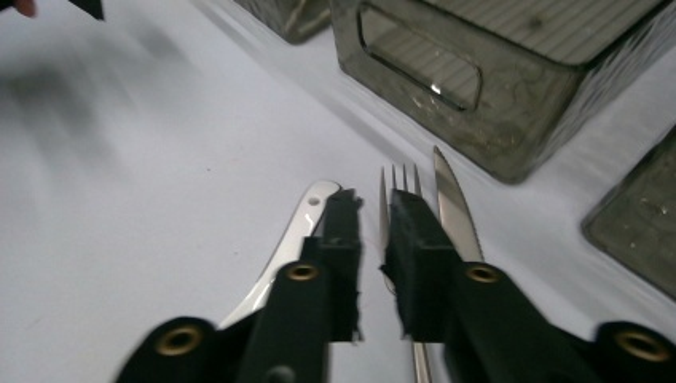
Find the distance between the spot at pixel <263, 244> and the camera.
(1) 9.5 centimeters (2) 18.5 centimeters
Answer:
2
Find the distance between the spot at pixel <192, 93> and the camera.
(1) 45.8 centimeters (2) 26.2 centimeters
Answer:
2
Find the distance between the spot at pixel <646, 213> and the camera.
(1) 13.0 centimeters (2) 9.0 centimeters
Answer:
1
